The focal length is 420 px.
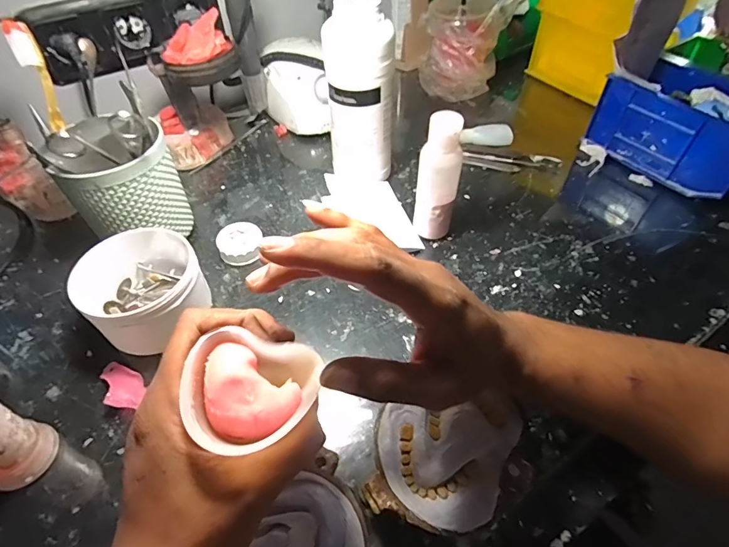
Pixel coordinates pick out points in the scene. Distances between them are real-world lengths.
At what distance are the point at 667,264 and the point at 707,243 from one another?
59mm

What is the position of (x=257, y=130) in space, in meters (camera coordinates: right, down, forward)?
(-0.144, -0.193, 0.564)

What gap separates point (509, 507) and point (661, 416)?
0.357 feet

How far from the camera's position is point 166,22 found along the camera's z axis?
510 mm

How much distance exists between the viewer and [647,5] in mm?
420

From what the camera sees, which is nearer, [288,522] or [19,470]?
[288,522]

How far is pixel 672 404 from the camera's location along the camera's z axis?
246 mm

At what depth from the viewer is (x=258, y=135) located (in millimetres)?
557

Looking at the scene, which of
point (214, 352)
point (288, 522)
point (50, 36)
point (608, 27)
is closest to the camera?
point (214, 352)

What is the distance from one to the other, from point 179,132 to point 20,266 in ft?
0.709

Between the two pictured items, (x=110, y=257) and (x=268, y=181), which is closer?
(x=110, y=257)

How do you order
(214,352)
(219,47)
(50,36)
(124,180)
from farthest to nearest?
(50,36)
(219,47)
(124,180)
(214,352)

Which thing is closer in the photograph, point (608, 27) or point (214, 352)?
point (214, 352)

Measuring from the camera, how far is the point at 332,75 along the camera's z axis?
15.68 inches

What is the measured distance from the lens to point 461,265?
40.5 centimetres

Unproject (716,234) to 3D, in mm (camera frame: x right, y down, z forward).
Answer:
(356, -39, 423)

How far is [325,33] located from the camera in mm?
379

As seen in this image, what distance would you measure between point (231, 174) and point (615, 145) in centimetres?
46.5

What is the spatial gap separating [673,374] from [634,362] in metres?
0.024

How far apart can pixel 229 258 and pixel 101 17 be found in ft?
1.104

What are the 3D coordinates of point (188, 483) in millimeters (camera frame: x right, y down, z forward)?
(-75, 90, 179)

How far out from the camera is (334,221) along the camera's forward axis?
0.808 feet

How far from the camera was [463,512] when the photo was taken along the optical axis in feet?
0.802
